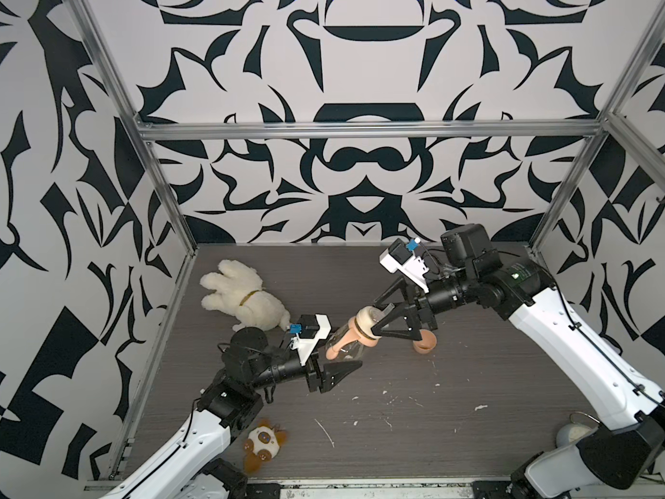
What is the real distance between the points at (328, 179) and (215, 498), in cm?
83.2
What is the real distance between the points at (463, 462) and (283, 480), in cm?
39.9
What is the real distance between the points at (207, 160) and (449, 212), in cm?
75.2
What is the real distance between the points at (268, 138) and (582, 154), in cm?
85.8
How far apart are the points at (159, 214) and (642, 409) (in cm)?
117.7
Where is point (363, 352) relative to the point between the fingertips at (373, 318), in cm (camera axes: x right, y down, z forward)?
-1.7, 6.3, 2.1
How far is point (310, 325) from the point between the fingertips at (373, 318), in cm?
11.8
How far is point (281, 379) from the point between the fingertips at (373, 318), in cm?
18.9
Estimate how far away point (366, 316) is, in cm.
62.4
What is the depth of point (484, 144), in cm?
99.4
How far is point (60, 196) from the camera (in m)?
0.716
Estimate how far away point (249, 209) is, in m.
1.133
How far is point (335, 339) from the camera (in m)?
0.701
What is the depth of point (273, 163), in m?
1.041
